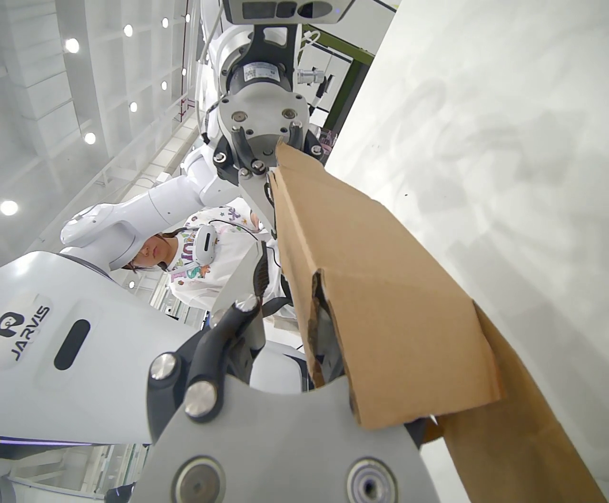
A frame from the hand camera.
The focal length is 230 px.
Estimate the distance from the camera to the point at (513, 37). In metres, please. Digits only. 0.181
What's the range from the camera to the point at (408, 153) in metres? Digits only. 0.307
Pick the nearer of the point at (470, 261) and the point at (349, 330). point at (349, 330)
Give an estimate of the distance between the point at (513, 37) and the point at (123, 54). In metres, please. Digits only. 6.201
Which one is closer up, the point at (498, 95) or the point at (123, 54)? point at (498, 95)
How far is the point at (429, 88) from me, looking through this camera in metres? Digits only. 0.284
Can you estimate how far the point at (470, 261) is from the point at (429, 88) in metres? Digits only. 0.233
